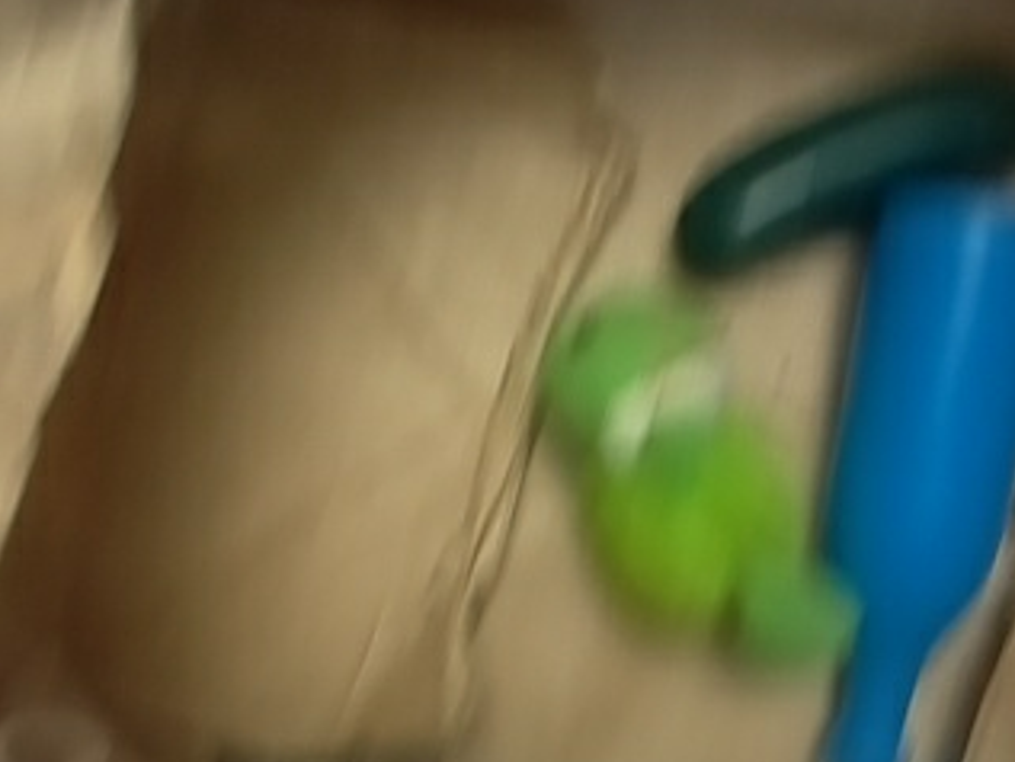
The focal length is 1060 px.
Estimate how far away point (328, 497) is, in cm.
21.5
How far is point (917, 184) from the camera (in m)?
0.193
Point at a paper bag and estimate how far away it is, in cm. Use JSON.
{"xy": [289, 405], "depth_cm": 21.5}
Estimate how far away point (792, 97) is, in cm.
20.6
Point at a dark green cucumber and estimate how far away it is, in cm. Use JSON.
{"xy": [850, 164], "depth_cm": 19.1}
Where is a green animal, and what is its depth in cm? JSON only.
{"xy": [690, 485], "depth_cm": 18.1}
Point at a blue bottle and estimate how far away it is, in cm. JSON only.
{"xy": [930, 449], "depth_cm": 18.4}
